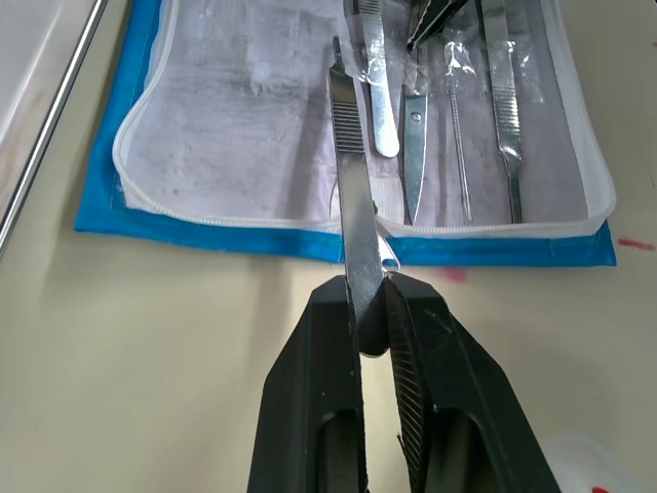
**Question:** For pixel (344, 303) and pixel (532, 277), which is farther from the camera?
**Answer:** pixel (532, 277)

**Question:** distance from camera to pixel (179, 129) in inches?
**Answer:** 5.7

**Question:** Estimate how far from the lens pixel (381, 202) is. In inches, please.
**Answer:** 5.8

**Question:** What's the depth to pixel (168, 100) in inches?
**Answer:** 5.9

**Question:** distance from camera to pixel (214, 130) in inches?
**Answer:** 5.8

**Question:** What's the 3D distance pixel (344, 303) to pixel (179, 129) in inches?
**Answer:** 4.0

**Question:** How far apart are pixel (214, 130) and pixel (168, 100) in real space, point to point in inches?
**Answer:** 0.8

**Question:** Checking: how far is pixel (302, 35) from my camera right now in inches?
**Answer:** 6.7

